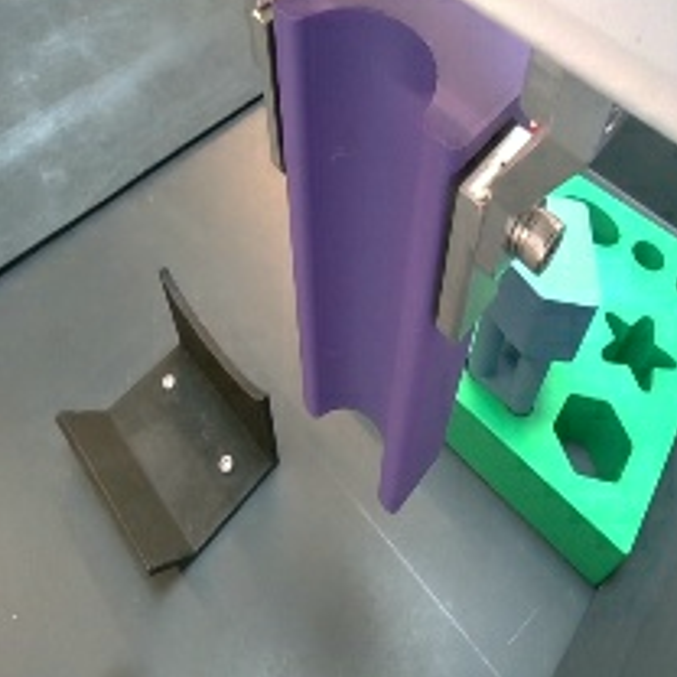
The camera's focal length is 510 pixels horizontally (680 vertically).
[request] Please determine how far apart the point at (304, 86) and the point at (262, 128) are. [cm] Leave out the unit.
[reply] 46.3
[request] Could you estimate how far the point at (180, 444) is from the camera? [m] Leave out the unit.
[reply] 0.390
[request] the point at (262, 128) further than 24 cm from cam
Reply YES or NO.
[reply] YES
